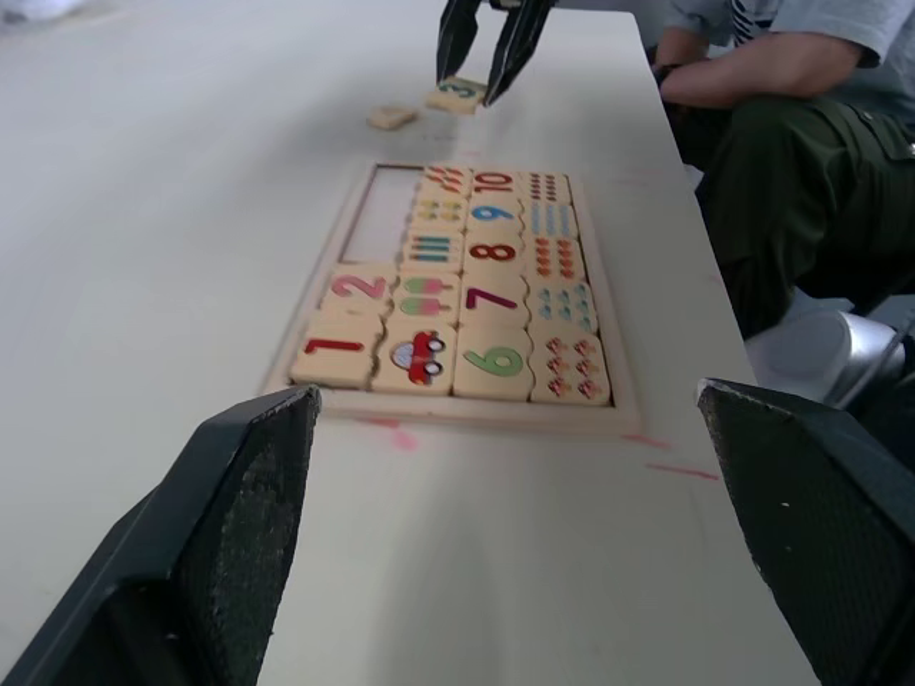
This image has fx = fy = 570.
Tell me if the small tile located at x=491, y=370 would slide into a 10 millimetres opening without touching the sides. Answer: no
